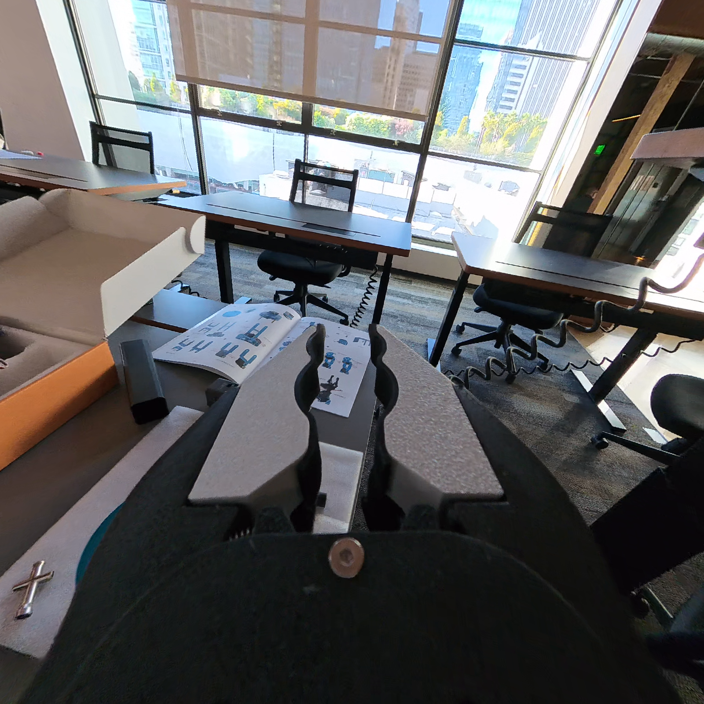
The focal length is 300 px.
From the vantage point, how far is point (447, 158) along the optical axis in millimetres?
2976

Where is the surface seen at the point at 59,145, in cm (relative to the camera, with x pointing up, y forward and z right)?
(224.9, 321.5, -318.3)

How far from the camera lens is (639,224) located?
2463mm

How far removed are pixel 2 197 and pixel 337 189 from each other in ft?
5.922

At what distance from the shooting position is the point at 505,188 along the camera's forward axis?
303.3 cm

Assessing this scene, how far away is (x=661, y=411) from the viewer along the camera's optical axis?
3.827ft

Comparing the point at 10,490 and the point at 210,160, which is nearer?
the point at 10,490

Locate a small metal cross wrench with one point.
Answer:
(32, 588)

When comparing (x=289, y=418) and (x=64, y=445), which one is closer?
(x=289, y=418)

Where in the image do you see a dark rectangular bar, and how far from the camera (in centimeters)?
(143, 381), 46.3 centimeters

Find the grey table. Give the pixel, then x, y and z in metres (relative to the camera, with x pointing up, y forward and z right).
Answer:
[76, 457], at (-0.140, 0.392, -0.366)

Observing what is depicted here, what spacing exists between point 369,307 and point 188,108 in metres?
2.958

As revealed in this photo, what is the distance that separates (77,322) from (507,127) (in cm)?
361.7

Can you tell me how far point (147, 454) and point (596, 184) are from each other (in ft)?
10.900

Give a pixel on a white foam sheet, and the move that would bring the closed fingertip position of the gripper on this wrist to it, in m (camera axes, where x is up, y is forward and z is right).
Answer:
(57, 564), offset (-0.225, 0.142, -0.293)

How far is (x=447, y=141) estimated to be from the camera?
2.896 m

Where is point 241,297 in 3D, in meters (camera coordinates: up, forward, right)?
(0.422, 2.305, -0.860)

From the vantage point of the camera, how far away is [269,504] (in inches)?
2.57

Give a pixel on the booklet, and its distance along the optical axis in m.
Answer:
(244,343), 0.620 m

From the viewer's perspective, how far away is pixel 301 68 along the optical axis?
9.106 feet

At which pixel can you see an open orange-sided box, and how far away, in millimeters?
(53, 403), 405 millimeters

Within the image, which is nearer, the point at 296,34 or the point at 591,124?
the point at 591,124

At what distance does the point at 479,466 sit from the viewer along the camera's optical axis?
7.0 cm
